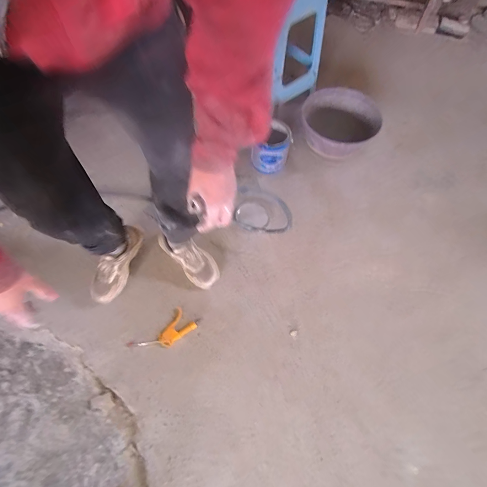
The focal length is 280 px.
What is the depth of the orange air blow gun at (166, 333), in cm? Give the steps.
Edges: (128, 347), (181, 309)
Actual size ≈ 21.6 cm
Size in the image = √((181 - 128)² + (347 - 309)²) = 65 px
Distance from the camera = focal length · actual size / size in the image = 280 · 21.6 / 65 = 93.0 cm
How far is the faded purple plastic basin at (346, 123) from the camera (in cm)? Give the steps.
Edges: (301, 123), (382, 123)
Actual size ≈ 35.9 cm
Size in the image = 382 - 301 = 81 px
Distance from the camera = focal length · actual size / size in the image = 280 · 35.9 / 81 = 124.1 cm
